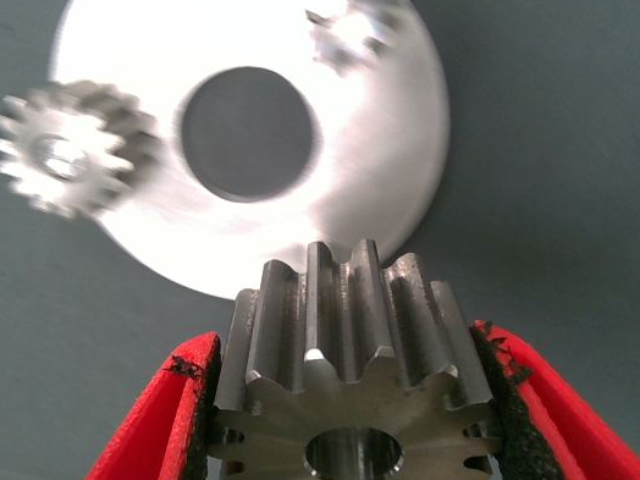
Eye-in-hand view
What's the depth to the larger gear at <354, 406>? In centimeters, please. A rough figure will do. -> 8 cm.
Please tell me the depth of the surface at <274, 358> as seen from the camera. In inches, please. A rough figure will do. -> 3 in.
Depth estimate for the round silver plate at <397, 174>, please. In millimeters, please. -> 165 mm.
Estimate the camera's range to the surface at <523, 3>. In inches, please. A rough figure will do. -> 6 in.
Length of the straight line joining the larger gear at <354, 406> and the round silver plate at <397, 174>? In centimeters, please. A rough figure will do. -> 10 cm.
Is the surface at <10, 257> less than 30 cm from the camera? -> Yes.
